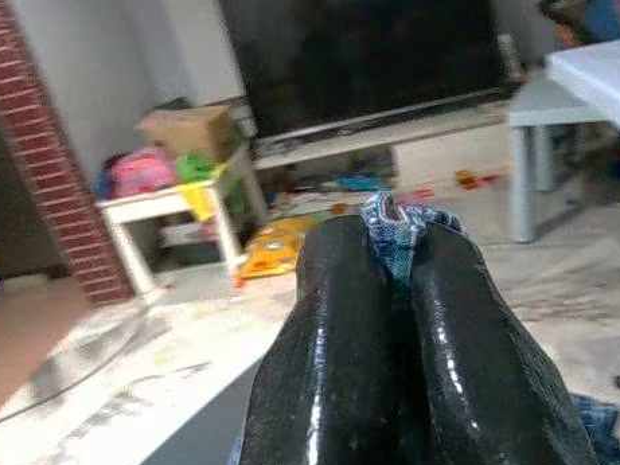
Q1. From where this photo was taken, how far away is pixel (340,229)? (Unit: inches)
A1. 3.3 in

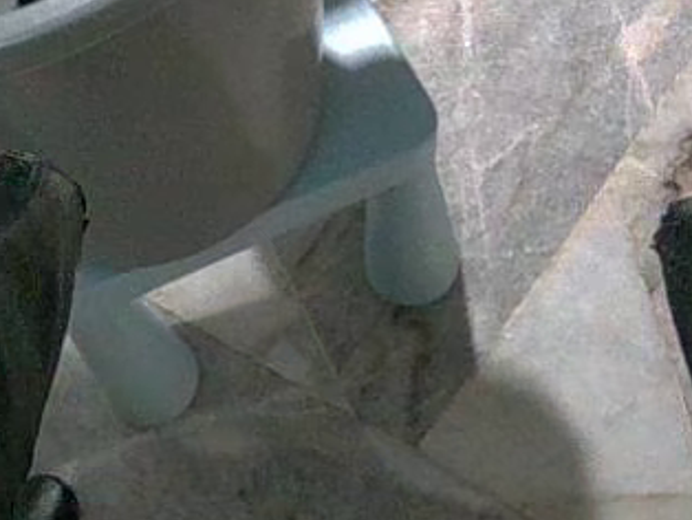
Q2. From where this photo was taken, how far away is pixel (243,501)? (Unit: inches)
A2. 31.8 in

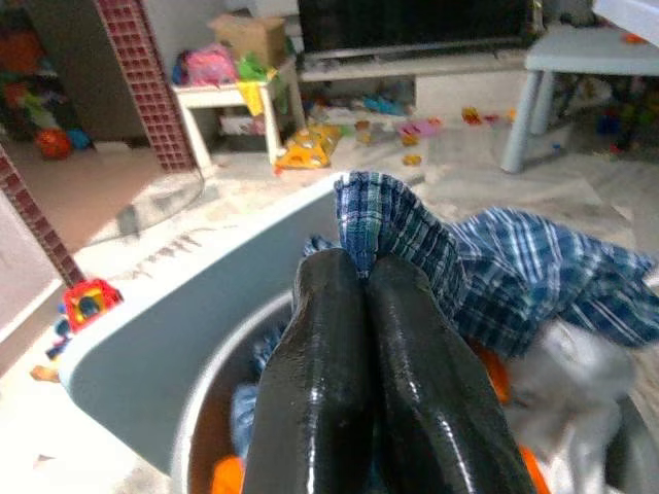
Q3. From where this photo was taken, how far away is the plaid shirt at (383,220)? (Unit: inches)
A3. 3.9 in

